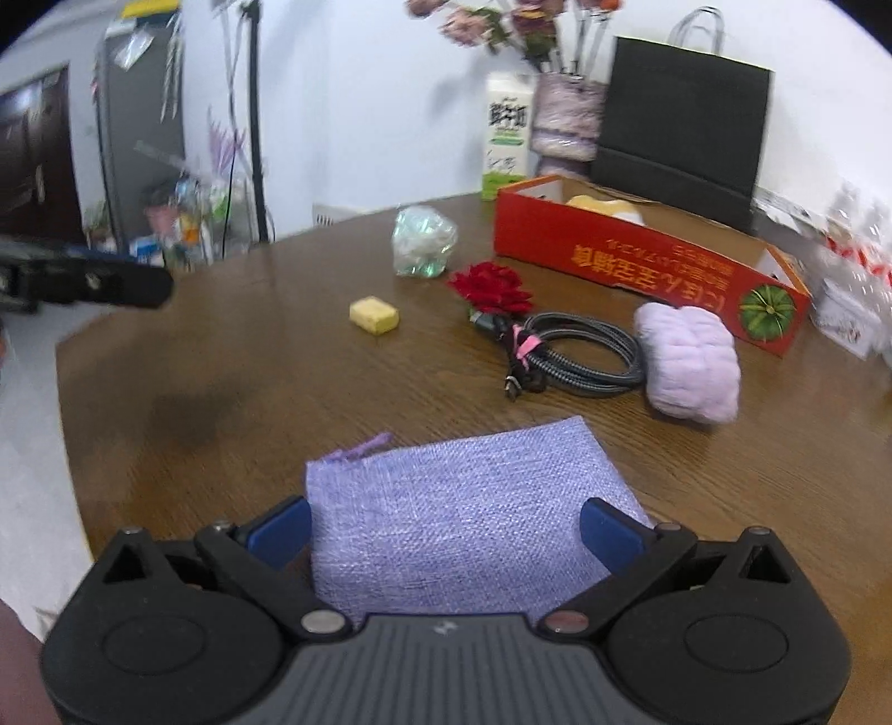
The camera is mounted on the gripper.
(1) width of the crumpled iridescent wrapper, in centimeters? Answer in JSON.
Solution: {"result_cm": 5.7}
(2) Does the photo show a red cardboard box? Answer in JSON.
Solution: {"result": true}
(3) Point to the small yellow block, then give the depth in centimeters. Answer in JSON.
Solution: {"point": [373, 315], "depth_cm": 27.8}
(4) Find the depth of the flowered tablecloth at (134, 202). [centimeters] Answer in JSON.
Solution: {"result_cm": null}
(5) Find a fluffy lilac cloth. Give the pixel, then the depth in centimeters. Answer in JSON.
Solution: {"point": [688, 362], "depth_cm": 19.5}
